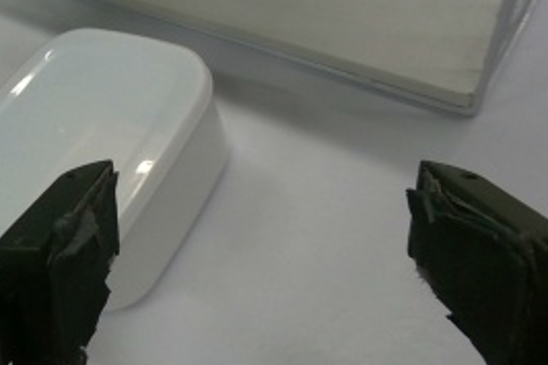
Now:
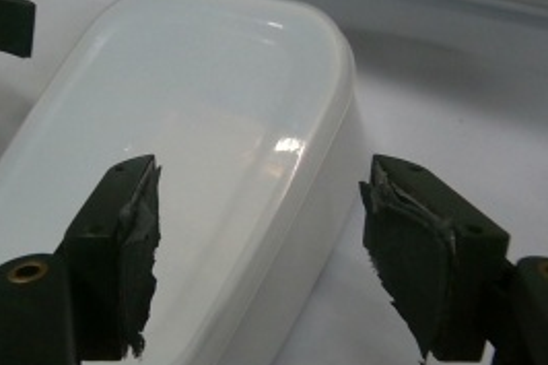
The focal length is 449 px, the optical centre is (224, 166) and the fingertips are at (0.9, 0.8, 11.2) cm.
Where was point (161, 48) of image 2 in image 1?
[86, 69]
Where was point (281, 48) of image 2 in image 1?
[166, 74]
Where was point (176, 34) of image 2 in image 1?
[97, 60]
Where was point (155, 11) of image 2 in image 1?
[82, 46]
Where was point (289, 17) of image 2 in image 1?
[172, 56]
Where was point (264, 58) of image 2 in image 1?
[155, 80]
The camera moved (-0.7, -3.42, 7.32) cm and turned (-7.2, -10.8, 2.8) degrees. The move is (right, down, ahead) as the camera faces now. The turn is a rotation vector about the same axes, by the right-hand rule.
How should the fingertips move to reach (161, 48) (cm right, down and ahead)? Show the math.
Match in image 1: (86, 69)
Lens distortion: small
Without the rotation = (86, 69) rotated by (7.2, 10.8, -2.8) degrees = (166, 18)
Shift in y = 18 − 48 = -30 px
Pixels from centre = 18 − 166 = -148 px
Depth = (focal length × move down − pixels from centre × move ahead) / shift = (449 × (-3.42) − (-148) × 7.32) / (-30) = (-1535.58 − (-1083.36)) / (-30) = -452.22 / (-30) = 15.1 cm
Right of the camera = (x − centre x) × depth / focal length = (161 − 224) × 15.1 / 449 = -2.1 cm
Down from the camera = (y − centre y) × depth / focal length = (48 − 166) × 15.1 / 449 = -4.0 cm
From the fingertips = (right, down, depth) − fingertips = (-2.1, -4.0, 15.1) − (0.9, 0.8, 11.2) = (-3.0, -4.8, 3.9) cm
If I closed now, would that point be between the fingertips? no
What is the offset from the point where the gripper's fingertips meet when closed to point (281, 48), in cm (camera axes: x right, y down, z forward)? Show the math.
Match in image 1: (166, 74)
Lens distortion: small
Without the rotation = (166, 74) rotated by (7.2, 10.8, -2.8) degrees = (245, 15)
Shift in x = 245 − 281 = -36 px
Pixels from centre = 245 − 224 = 21 px
Depth = (focal length × move right − pixels from centre × move ahead) / shift = (449 × (-0.7) − 21 × 7.32) / (-36) = (-314.3 − 153.72) / (-36) = -468.02 / (-36) = 13.0 cm
Right of the camera = (x − centre x) × depth / focal length = (281 − 224) × 13.0 / 449 = 1.7 cm
Down from the camera = (y − centre y) × depth / focal length = (48 − 166) × 13.0 / 449 = -3.4 cm
From the fingertips = (right, down, depth) − fingertips = (1.7, -3.4, 13.0) − (0.9, 0.8, 11.2) = (0.8, -4.2, 1.8) cm
If I closed now, would that point be between the fingertips? no
